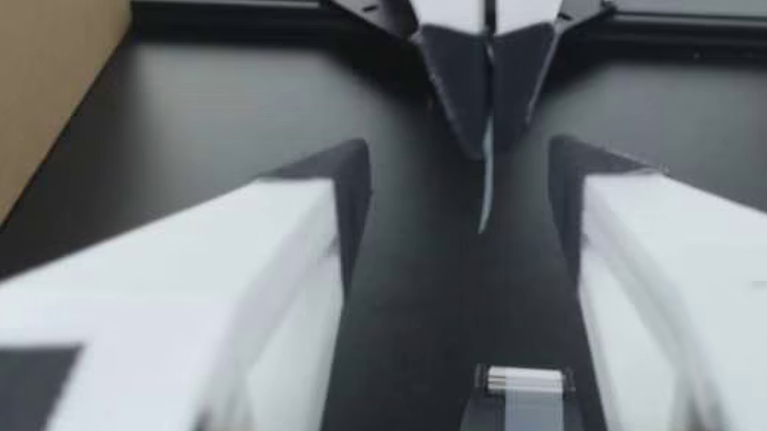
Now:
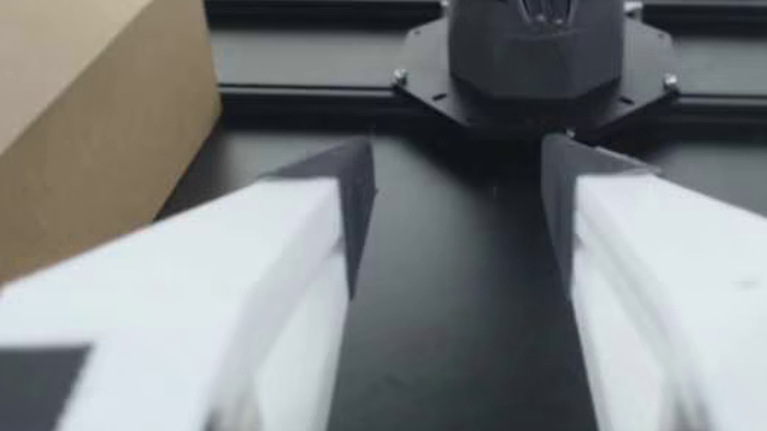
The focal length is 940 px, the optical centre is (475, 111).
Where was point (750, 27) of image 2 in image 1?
out of view
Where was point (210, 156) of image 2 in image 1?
[120, 69]
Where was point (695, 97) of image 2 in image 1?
[632, 15]
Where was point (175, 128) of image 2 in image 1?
[85, 34]
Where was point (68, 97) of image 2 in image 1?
out of view
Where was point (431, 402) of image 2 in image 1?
[371, 317]
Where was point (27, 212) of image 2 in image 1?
out of view
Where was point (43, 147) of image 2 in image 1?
out of view
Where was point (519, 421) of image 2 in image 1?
[463, 335]
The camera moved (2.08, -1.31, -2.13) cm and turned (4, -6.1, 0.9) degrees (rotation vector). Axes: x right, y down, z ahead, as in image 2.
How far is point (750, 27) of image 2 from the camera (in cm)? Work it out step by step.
Same point in image 1: out of view, so can't triangulate
Depth ~ 75.9 cm
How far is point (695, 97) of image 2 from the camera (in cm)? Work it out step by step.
Same point in image 1: (632, 15)
Lens distortion: small
Corrected for the turn = (632, 15) rotated by (-4, 6.1, -0.9) degrees = (735, 76)
Parallax in x = 735 - 695 = 40 px
Pixels from centre = 735 - 475 = 260 px
Depth = (focal length * move right - pixels from centre * move ahead) / parallax = (940 * 2.08 - 260 * (-2.13)) / 40 = (1955.2 - (-553.8)) / 40 = 2509 / 40 = 62.7 cm
